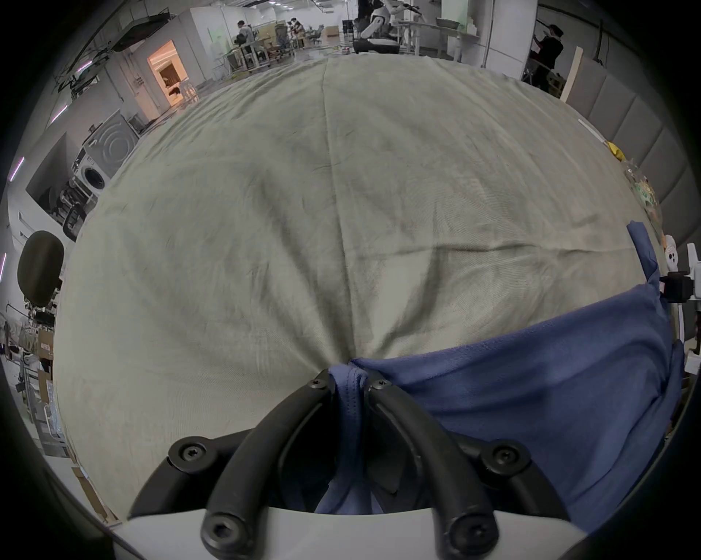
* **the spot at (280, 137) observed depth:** 16.2 centimeters
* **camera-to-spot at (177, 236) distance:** 12.9 centimeters
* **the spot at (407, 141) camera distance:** 14.4 centimeters
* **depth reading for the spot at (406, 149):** 14.0 centimeters
